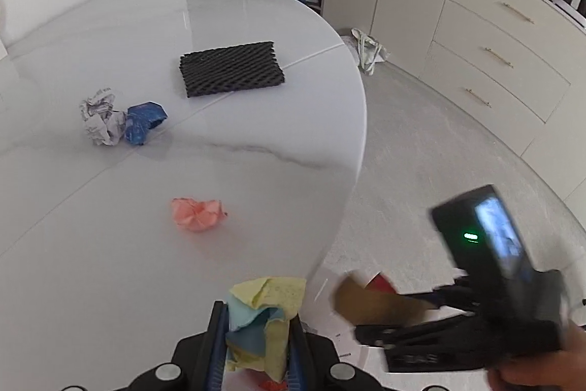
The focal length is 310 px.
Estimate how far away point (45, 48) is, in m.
0.500
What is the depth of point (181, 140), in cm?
31.9
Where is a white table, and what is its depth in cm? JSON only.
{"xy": [30, 240], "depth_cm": 26.8}
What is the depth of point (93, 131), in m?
0.290
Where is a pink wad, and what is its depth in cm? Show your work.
Location: (196, 213)
Opposite edges: (172, 215), (226, 215)
Size in the image = 226 - 172 = 54 px
Real size ≈ 4.4 cm
Distance = focal length · real size / size in the image = 310 · 4.4 / 54 = 25.3 cm
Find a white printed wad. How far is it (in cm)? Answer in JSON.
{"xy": [100, 116], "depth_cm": 29.2}
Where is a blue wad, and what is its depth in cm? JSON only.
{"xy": [144, 118], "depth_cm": 29.1}
